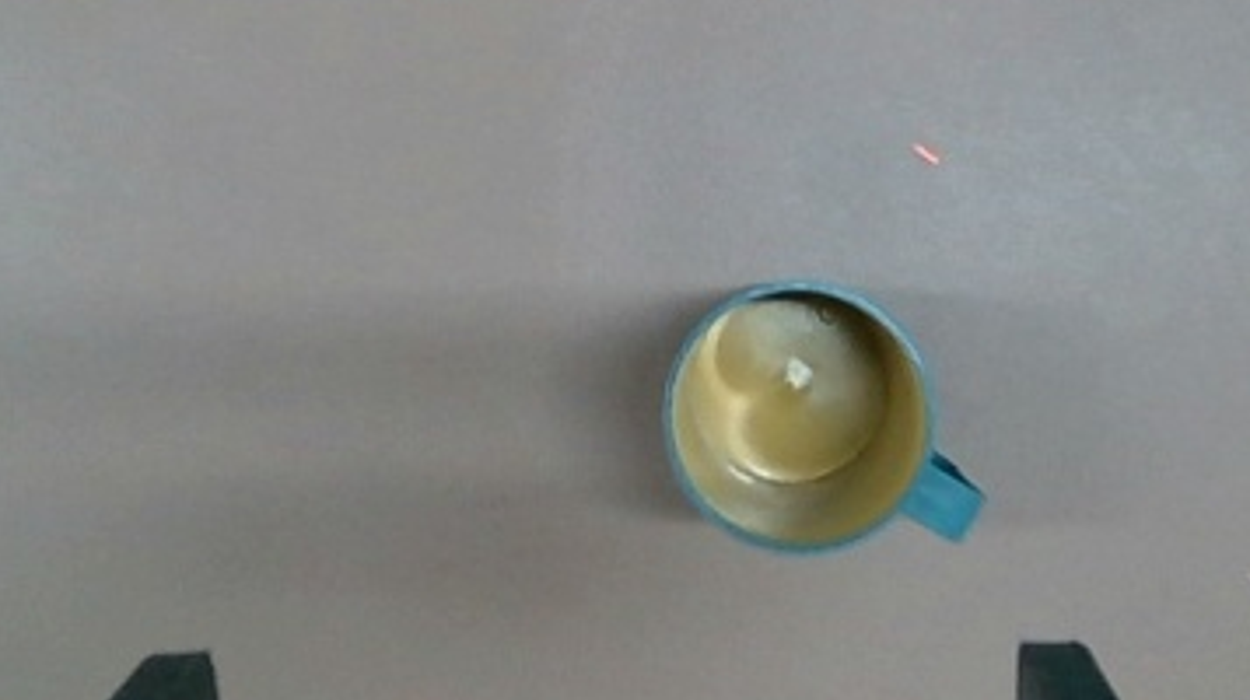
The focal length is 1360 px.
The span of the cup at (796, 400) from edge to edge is 9.5 cm.
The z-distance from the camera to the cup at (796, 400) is 50.1 cm.
